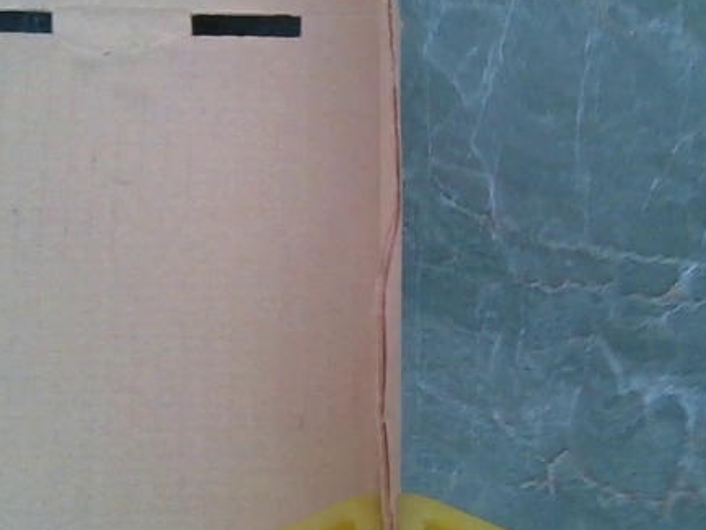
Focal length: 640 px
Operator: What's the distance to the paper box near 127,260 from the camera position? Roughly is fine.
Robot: About 123mm.
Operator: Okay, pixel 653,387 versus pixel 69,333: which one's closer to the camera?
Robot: Pixel 69,333.
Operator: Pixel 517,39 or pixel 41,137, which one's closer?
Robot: Pixel 41,137.
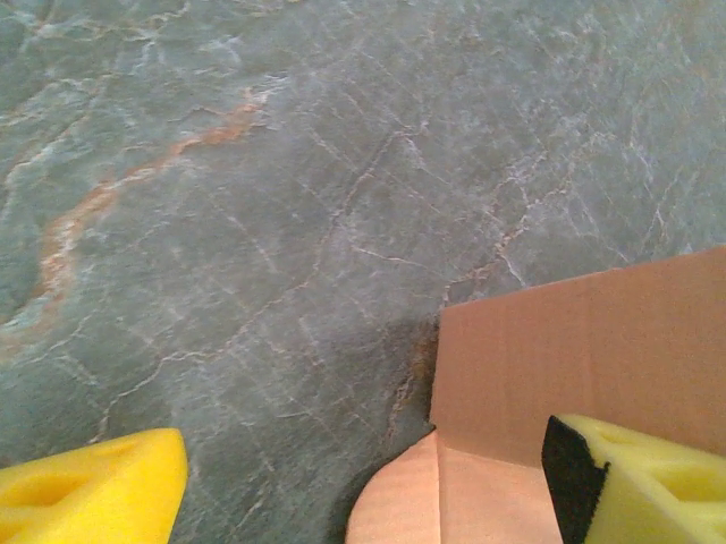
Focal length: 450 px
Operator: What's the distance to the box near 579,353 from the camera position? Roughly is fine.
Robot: About 96mm.
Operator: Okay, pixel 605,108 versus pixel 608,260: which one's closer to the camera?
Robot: Pixel 608,260.
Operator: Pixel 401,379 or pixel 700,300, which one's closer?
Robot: Pixel 700,300.
